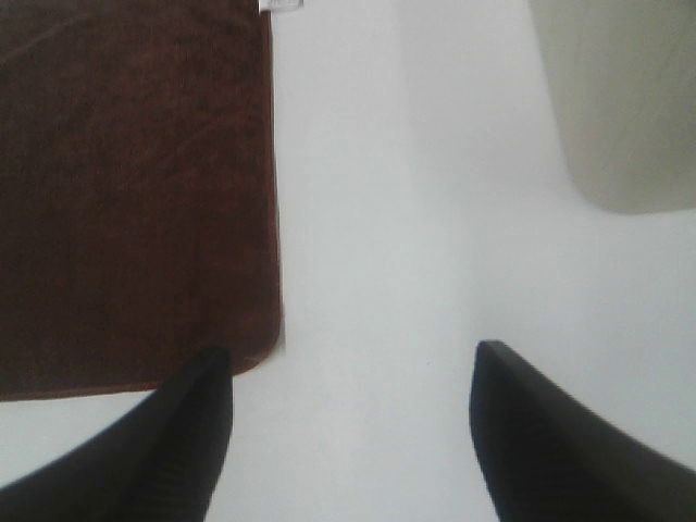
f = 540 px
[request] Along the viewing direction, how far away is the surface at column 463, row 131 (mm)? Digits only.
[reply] 342
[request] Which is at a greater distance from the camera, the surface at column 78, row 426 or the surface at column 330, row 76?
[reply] surface at column 330, row 76
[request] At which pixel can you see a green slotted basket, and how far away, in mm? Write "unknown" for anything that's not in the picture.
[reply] unknown
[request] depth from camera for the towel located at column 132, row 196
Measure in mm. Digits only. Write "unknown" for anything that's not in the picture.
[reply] 359
